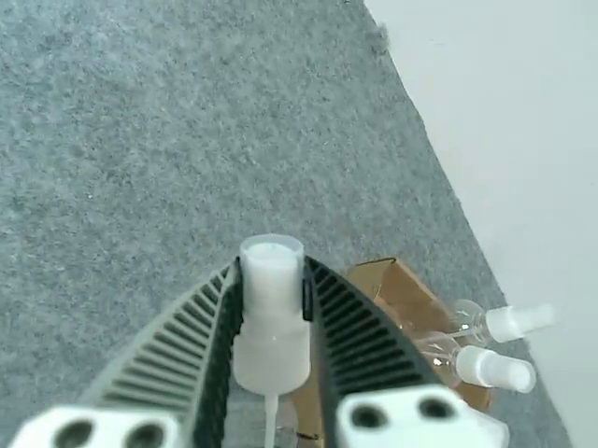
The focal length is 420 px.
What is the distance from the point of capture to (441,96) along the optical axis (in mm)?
515

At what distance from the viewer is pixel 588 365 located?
0.53 m

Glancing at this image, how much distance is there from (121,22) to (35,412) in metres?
0.25

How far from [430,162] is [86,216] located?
35.5 cm

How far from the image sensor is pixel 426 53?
1.644 ft

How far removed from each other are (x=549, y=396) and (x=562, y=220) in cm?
25.3

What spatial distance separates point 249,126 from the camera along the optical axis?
0.34m

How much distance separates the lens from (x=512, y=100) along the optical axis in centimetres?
46.4

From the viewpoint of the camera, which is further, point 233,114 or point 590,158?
point 590,158

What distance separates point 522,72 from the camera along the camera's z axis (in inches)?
17.54

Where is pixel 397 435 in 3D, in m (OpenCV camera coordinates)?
(0.017, 0.035, 0.071)

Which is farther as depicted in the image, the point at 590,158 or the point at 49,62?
the point at 590,158

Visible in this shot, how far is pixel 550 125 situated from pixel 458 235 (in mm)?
148

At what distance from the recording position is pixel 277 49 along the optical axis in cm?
37.4

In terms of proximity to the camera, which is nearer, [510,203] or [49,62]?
[49,62]

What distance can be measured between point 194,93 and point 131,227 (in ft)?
0.37

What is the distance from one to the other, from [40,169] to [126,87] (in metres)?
0.08

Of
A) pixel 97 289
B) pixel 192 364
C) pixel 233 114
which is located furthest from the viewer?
pixel 233 114

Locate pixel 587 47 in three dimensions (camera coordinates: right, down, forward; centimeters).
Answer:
(27.2, -16.9, 39.5)

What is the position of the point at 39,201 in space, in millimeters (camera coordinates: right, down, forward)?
(-147, -15, 242)

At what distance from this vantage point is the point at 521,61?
0.44m

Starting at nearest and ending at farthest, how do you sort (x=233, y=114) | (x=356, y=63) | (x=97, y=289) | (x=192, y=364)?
(x=192, y=364) → (x=97, y=289) → (x=233, y=114) → (x=356, y=63)

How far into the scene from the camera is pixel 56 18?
0.879 feet
